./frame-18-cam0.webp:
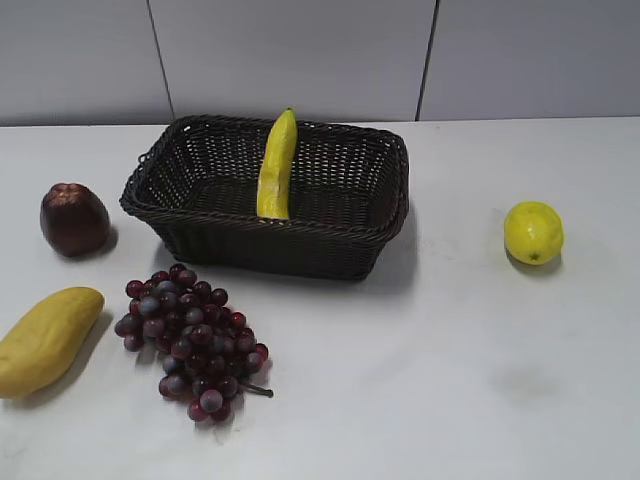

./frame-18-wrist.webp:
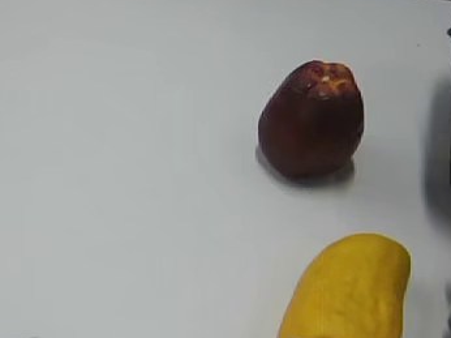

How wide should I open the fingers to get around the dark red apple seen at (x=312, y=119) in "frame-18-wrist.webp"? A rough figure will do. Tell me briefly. Something like 70 mm.
